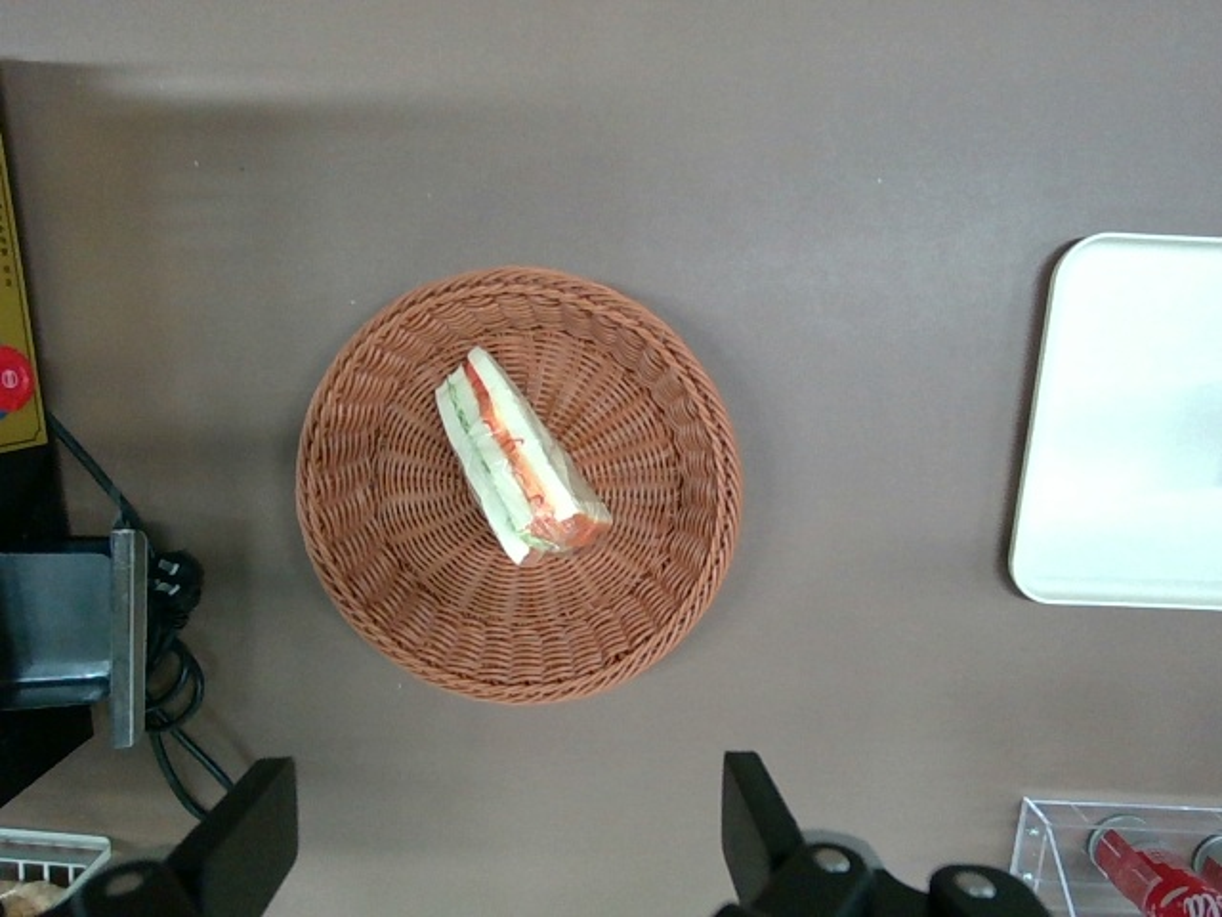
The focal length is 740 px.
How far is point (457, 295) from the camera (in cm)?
46.0
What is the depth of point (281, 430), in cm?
53.4
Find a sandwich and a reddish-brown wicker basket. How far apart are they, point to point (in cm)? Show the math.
Sandwich: pixel (514, 459), depth ≈ 43.4 cm
Reddish-brown wicker basket: pixel (382, 575), depth ≈ 52.8 cm
Difference across the image ≈ 13.5 cm
Depth difference = 52.8 - 43.4 = 9.4 cm
Distance = sqrt(difference across the image^2 + depth difference^2) = sqrt(13.5^2 + 9.4^2) = 16.5 cm
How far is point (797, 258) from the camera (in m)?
0.513
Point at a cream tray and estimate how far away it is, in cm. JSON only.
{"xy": [1127, 421], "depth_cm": 53.3}
